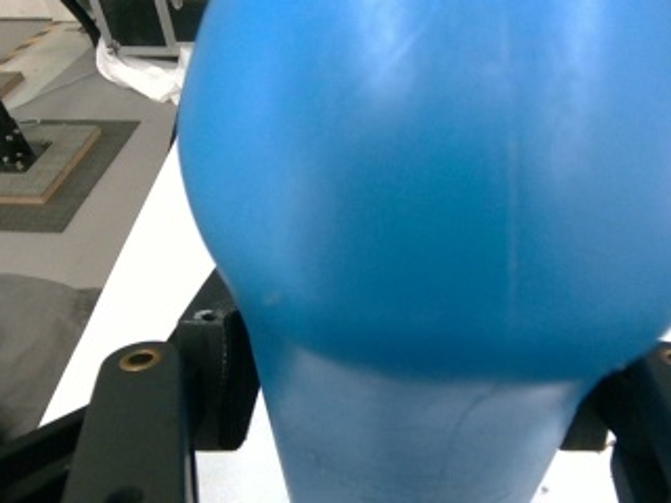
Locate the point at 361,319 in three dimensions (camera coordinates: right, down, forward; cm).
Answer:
(0.3, 0.7, 4.9)

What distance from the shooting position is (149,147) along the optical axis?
1601 mm

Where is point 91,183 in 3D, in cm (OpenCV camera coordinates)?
(-78.2, -21.8, 146.1)

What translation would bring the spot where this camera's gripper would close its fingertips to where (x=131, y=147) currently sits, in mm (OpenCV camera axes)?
(-732, -373, 1499)

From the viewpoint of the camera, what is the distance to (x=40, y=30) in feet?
8.152

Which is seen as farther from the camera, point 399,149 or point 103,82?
point 103,82

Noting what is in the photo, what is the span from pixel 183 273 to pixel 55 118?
6.230 ft

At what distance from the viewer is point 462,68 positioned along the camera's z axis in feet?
0.140

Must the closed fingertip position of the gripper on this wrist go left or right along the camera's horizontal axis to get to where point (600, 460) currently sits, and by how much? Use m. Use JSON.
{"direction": "right", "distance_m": 0.092}

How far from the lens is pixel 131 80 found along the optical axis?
1904mm

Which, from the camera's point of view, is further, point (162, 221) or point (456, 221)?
point (162, 221)

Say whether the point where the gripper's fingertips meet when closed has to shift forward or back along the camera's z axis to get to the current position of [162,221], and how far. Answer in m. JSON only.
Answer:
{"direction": "forward", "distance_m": 0.169}

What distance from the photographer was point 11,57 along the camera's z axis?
2.223 m

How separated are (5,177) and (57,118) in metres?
0.428

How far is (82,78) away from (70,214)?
1002mm

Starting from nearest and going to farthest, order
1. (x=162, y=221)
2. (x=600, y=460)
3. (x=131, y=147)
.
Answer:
(x=600, y=460), (x=162, y=221), (x=131, y=147)

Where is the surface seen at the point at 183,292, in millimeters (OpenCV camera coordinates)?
(-80, 21, 239)

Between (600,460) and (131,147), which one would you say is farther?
(131,147)

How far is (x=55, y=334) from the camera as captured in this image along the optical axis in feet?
1.044

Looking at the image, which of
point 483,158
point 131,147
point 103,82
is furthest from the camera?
point 103,82

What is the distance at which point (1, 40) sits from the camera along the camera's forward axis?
93.72 inches

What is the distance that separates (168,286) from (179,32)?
1.912 meters

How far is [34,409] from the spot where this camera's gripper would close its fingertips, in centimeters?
29.4

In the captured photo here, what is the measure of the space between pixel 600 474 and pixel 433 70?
18.5 cm

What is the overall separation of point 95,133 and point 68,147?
0.379 feet

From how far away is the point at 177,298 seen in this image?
23.6 cm

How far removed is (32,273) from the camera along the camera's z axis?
1191mm
